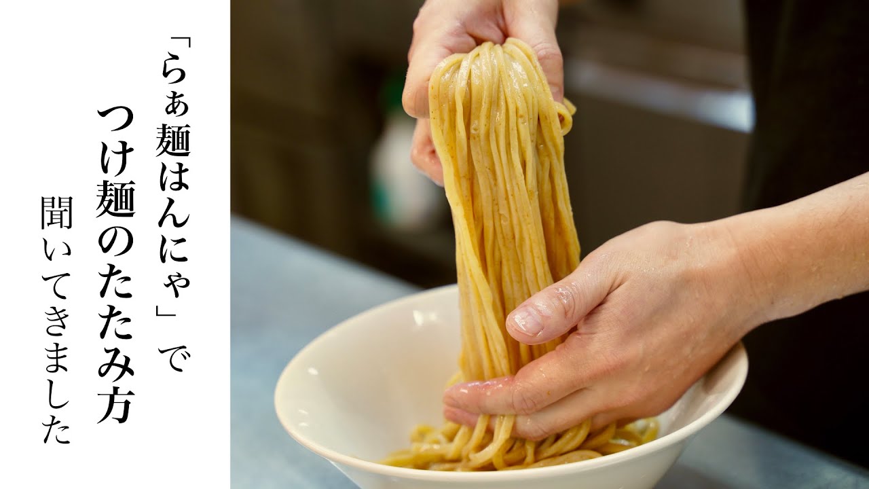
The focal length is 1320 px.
The object referred to as the white ceramic bowl is roughly 19.5 centimeters long.
